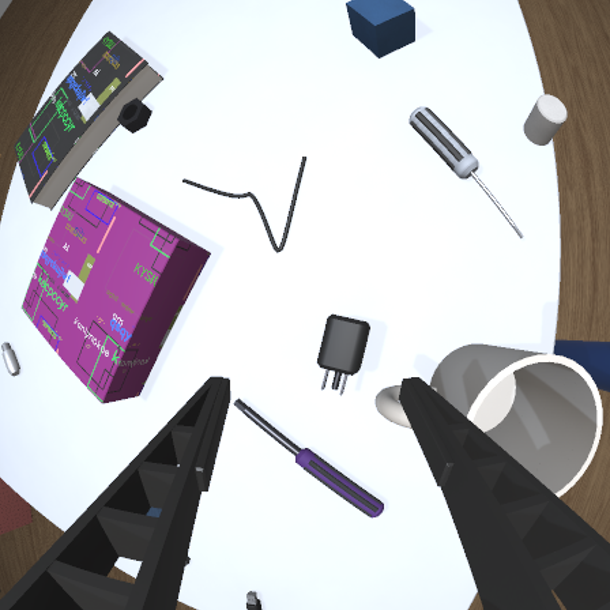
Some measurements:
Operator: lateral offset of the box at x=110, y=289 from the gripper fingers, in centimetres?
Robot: It comes to 14.6cm to the left.
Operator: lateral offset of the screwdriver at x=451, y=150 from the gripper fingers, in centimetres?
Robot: It comes to 10.7cm to the right.
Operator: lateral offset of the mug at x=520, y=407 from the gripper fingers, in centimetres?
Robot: It comes to 14.5cm to the right.
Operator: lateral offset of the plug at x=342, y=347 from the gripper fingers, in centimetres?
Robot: It comes to 2.5cm to the right.
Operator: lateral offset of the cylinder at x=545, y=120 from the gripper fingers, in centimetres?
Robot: It comes to 17.6cm to the right.
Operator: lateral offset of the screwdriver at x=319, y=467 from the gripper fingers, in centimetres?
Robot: It comes to 1.5cm to the right.
